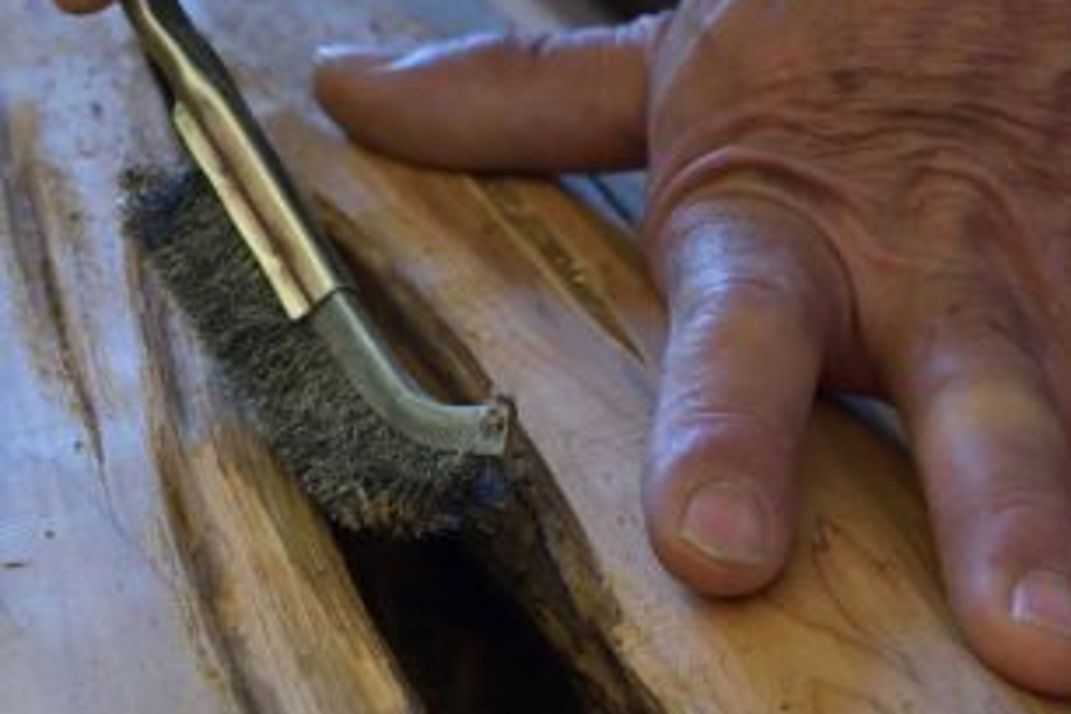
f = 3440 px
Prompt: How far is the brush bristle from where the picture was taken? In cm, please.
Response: 51.2 cm

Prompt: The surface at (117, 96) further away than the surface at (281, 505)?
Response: yes

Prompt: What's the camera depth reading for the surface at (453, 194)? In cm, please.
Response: 57.3 cm

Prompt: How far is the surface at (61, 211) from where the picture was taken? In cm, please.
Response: 55.5 cm

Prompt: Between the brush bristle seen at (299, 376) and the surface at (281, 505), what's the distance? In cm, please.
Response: 2.2 cm

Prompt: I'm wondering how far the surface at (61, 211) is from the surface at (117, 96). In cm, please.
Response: 3.6 cm

